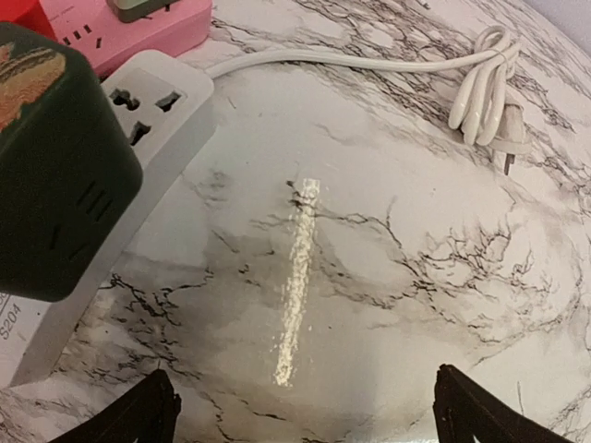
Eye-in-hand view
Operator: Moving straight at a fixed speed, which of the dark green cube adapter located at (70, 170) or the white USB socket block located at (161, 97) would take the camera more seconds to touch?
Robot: The white USB socket block
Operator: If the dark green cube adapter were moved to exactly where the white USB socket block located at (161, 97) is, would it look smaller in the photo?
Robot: Yes
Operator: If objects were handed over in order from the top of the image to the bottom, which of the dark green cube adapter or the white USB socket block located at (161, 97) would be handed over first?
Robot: The white USB socket block
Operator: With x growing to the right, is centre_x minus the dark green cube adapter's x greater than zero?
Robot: Yes
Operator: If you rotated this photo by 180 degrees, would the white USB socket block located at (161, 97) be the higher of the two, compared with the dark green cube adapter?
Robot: No
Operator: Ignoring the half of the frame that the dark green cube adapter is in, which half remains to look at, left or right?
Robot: Right
